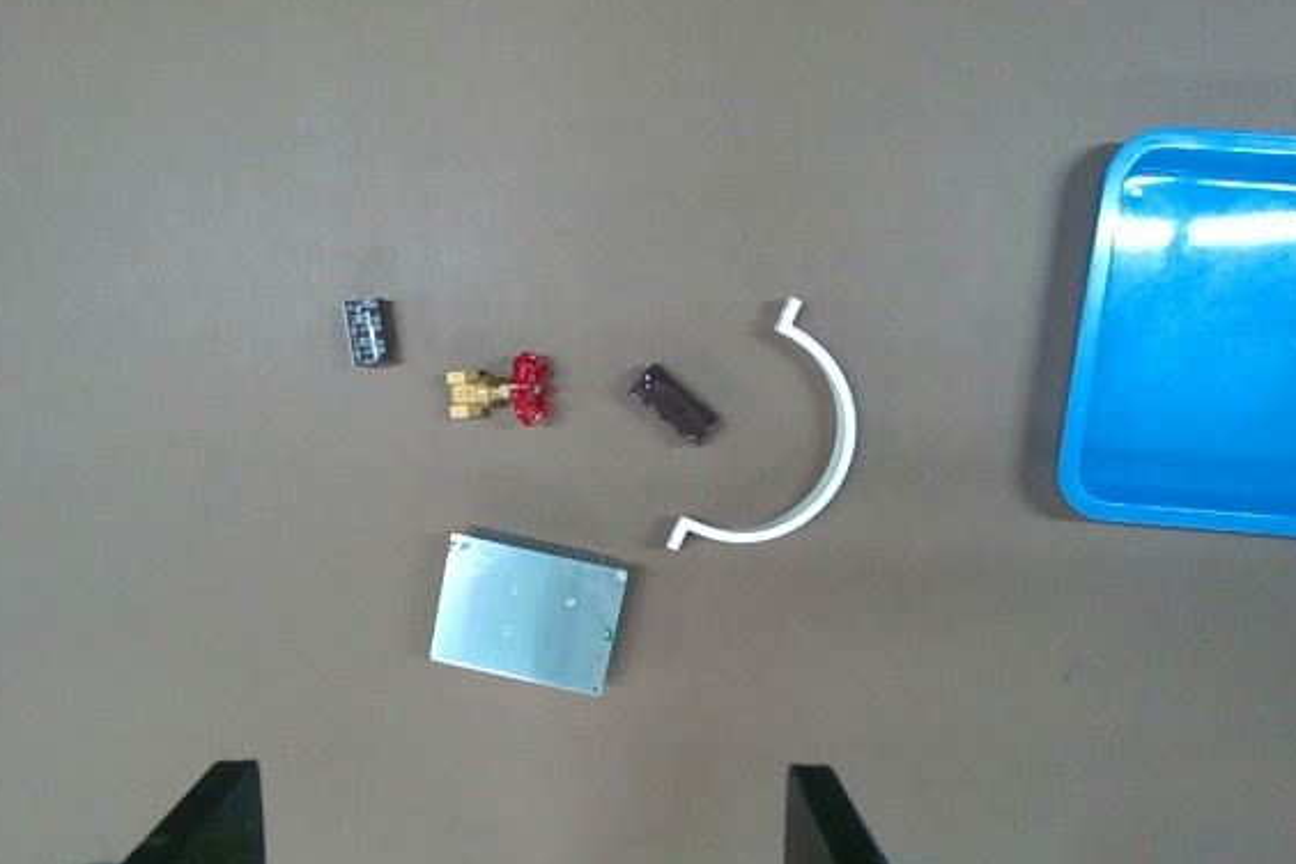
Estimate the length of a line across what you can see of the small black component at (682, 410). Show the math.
Actual span ≈ 6.2 cm
Edges: (640, 377), (708, 431)
Span in the image = √((708 − 640)² + (431 − 377)²) = 87 px
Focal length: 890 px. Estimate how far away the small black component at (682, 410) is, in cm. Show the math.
Depth = focal length × actual span / span in the image = 890 × 6.2 / 87 = 63.4 cm
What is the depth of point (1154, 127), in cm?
60.8
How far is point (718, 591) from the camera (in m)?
0.68
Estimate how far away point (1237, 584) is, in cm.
65.2
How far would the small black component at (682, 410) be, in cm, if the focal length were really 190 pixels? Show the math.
Depth = focal length × actual span / span in the image = 190 × 6.2 / 87 = 13.5 cm
